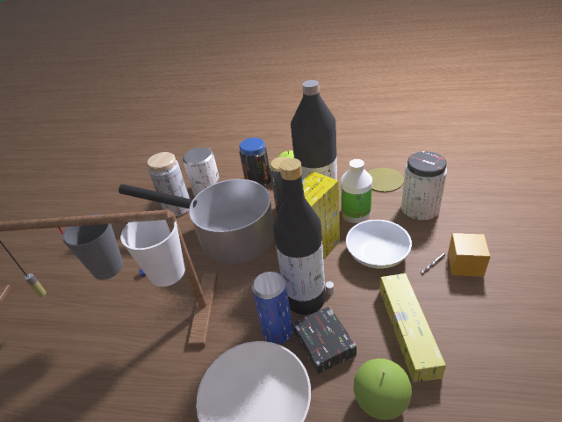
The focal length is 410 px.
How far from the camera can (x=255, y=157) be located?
3.219 ft

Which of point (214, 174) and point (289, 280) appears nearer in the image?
point (289, 280)

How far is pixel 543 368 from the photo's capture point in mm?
626

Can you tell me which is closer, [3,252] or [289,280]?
[289,280]

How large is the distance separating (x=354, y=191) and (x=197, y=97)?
2.871ft

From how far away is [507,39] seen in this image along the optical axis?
159.9 cm

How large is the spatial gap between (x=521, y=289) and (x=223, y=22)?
1.971 metres

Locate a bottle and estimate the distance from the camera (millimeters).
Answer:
[356, 192], 857 millimeters

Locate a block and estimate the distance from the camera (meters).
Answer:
[468, 255], 0.736 meters

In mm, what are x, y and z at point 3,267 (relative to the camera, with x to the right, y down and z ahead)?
(-622, 127, 926)

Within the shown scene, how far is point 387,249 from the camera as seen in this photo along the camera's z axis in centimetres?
83.8

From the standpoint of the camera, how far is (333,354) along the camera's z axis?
64.9 centimetres

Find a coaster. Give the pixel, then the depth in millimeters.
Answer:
(385, 179), 1010 millimeters

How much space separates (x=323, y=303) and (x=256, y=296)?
17.6 centimetres

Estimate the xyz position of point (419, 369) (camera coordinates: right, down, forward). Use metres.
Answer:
(0.203, 0.232, 0.606)

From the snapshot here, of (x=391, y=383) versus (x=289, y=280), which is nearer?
(x=391, y=383)

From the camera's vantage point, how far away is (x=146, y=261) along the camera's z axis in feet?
2.017

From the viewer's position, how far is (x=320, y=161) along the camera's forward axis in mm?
808

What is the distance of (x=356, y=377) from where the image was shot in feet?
1.934

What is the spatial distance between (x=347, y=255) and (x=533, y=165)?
536 mm

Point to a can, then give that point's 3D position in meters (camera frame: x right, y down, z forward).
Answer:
[272, 307], at (-0.013, 0.147, 0.634)
